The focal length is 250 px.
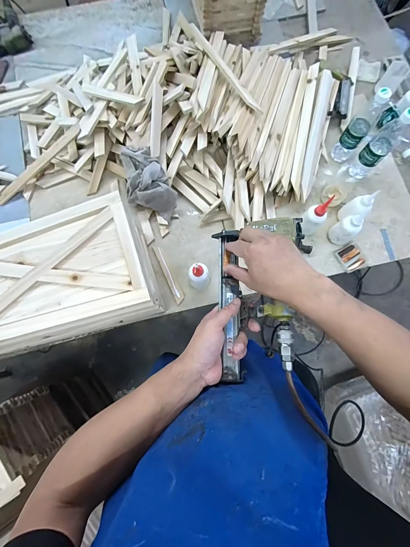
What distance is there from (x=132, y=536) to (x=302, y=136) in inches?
35.29

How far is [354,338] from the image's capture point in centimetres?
31.0

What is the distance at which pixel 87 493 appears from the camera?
1.030 feet

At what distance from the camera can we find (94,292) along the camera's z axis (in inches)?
20.61

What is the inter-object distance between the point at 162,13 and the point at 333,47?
644mm

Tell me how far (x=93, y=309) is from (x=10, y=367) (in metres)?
1.209

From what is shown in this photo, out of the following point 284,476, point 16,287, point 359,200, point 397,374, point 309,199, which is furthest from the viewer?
point 309,199

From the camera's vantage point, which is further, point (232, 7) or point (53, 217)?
point (232, 7)

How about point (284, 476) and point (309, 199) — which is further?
point (309, 199)

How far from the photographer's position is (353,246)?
0.741 m

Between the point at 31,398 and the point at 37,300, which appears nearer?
the point at 37,300

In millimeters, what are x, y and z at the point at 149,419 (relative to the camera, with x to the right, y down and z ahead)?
(-77, 202, 347)

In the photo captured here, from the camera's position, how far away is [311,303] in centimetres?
32.7

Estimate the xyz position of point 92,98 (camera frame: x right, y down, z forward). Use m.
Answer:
(-0.321, -0.498, 0.715)

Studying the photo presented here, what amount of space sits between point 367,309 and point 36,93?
114.1 centimetres

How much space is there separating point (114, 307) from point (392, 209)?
853mm

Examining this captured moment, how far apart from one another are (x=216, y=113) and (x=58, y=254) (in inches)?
22.84

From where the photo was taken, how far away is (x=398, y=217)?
76.9cm

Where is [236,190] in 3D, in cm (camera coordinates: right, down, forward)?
(9.6, -24.8, 75.5)

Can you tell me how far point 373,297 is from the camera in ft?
4.497

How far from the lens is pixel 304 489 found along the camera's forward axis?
21.7 cm

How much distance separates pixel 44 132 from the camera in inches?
31.68

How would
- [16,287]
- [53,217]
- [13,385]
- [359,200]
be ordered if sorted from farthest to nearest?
[13,385] > [359,200] > [53,217] > [16,287]
